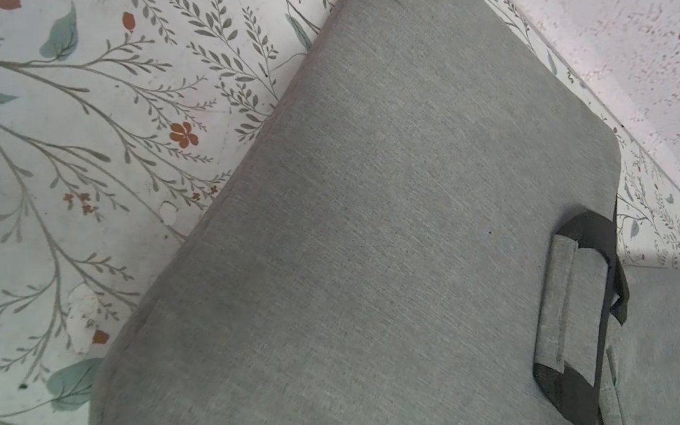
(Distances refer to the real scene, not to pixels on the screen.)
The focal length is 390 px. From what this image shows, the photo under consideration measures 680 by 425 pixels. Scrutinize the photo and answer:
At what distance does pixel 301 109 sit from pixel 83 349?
0.149 meters

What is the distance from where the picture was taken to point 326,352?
187 millimetres

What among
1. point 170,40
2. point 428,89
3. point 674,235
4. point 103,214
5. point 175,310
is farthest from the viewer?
point 674,235

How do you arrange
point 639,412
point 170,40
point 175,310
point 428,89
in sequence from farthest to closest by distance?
point 639,412, point 428,89, point 170,40, point 175,310

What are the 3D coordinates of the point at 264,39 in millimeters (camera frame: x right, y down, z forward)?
(-48, -105, 262)

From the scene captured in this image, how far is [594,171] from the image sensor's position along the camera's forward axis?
374 mm

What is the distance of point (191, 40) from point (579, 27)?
453 millimetres

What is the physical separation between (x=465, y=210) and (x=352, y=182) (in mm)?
88

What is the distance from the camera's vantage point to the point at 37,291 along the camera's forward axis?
17.6 centimetres

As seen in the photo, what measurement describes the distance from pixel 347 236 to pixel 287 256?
0.118ft

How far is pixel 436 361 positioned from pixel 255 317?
0.106 m

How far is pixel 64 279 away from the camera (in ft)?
0.595

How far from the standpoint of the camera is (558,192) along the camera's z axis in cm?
33.2

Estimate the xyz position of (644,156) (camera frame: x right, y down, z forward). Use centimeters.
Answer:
(41.2, -7.1, 51.1)

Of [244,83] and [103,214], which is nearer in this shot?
[103,214]

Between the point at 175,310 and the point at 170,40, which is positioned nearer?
the point at 175,310

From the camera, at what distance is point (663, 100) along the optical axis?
0.501 meters

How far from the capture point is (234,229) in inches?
7.29

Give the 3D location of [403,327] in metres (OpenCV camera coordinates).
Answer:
(0.035, 0.059, 0.211)

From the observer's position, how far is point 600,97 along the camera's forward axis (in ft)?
1.631

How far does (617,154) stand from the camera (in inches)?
15.91

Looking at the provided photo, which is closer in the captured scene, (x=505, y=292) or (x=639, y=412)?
(x=505, y=292)

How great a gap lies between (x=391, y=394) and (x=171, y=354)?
106 mm
